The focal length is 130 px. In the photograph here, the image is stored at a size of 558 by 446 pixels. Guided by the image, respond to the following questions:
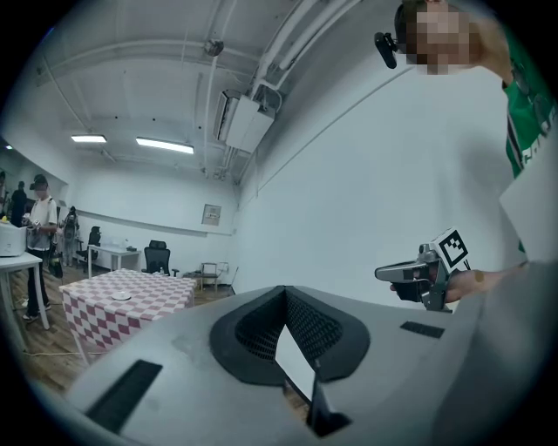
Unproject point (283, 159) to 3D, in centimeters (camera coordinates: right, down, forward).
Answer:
(2.3, -74.3, 146.0)

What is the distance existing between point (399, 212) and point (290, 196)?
91.0 cm

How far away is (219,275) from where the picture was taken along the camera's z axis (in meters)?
3.217

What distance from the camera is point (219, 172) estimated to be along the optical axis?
10.703ft

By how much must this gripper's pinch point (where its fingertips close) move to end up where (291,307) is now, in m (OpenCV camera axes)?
(0.000, 0.016, -0.014)

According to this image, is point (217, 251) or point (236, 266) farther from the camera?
point (217, 251)

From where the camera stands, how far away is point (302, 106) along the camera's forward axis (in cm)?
122.7

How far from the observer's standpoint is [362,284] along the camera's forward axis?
525mm

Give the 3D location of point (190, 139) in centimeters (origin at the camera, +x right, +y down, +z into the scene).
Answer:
(-198.5, -181.5, 224.9)

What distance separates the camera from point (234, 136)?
178.4cm

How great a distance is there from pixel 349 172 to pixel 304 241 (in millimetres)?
556

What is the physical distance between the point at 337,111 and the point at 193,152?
8.201ft

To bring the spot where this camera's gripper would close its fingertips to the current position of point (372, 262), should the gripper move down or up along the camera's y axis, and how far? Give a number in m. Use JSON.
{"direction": "down", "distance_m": 0.123}

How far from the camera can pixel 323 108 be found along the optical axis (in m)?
0.902

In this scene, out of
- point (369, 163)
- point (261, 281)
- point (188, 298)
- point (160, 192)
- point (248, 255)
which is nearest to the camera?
point (369, 163)

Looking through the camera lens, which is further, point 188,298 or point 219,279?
point 219,279

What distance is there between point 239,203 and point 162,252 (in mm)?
2266

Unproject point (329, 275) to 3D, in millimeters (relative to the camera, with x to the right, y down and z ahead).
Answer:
(273, 305, 707)

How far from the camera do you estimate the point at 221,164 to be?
3.027m

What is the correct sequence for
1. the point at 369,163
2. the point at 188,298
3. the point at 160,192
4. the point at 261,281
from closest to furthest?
1. the point at 369,163
2. the point at 188,298
3. the point at 261,281
4. the point at 160,192

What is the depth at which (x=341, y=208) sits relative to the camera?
0.711 m

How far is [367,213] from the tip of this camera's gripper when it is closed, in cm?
61.5

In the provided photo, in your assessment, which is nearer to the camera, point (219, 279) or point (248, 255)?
point (248, 255)

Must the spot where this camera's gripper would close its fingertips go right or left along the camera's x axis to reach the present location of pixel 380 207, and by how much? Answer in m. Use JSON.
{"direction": "right", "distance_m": 0.435}

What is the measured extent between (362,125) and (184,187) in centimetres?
396.7

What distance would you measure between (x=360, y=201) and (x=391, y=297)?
460 millimetres

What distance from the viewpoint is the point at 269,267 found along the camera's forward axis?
138.5 centimetres
